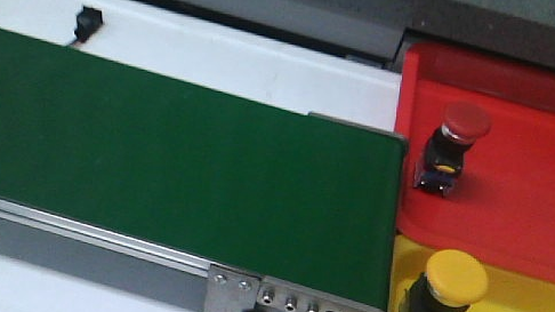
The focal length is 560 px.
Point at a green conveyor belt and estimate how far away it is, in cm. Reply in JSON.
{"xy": [222, 177], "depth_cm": 38.3}
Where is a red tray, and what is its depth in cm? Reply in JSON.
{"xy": [524, 208], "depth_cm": 48.8}
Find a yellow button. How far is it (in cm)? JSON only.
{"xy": [456, 274], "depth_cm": 34.4}
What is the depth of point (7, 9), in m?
0.577
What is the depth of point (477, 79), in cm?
56.6
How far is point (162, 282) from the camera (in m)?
0.408
